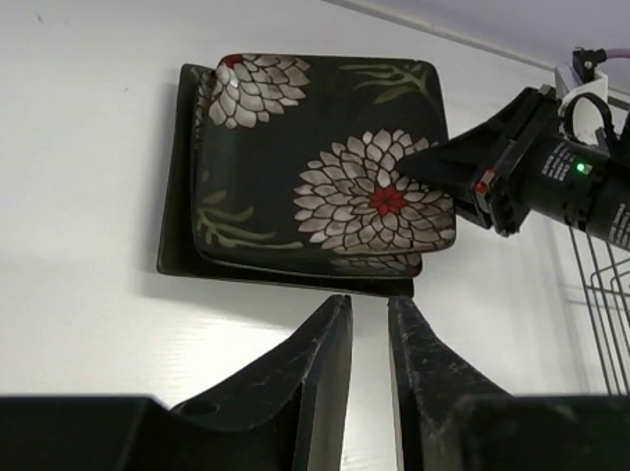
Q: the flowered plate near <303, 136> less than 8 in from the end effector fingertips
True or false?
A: False
